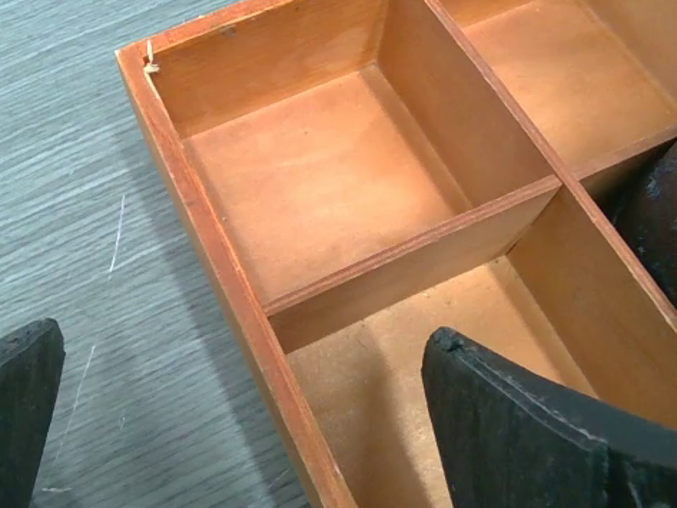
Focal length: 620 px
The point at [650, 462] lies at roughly 2.9 inches from the camera.
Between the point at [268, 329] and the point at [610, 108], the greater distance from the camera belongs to the point at [610, 108].
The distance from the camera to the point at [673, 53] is 8.6 inches.
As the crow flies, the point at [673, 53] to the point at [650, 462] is 7.3 inches.
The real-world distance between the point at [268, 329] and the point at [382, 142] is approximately 3.7 inches.
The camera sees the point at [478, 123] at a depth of 7.1 inches.
